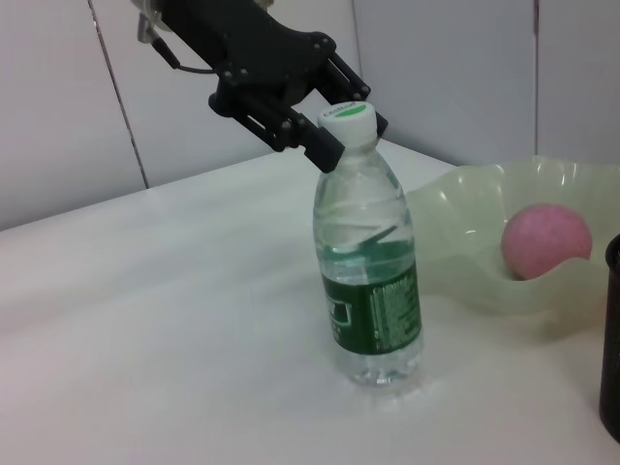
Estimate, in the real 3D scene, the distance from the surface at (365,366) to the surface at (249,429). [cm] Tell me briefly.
Measured point to point, the surface at (365,366) and the surface at (249,429) are 8.5 cm apart.

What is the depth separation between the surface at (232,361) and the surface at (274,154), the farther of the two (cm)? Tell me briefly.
With the surface at (232,361) set to zero depth, the surface at (274,154) sits at 45.2 cm.

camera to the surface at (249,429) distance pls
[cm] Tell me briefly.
The distance from the camera to the surface at (249,429) is 38.0 cm.

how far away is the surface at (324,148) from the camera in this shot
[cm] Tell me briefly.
Seen from the camera, the surface at (324,148) lies at a depth of 32.6 cm.

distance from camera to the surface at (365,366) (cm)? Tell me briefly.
The depth of the surface at (365,366) is 38.7 cm.

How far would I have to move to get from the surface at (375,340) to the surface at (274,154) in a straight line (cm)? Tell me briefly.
The real-world distance between the surface at (375,340) and the surface at (274,154) is approximately 57.1 cm.

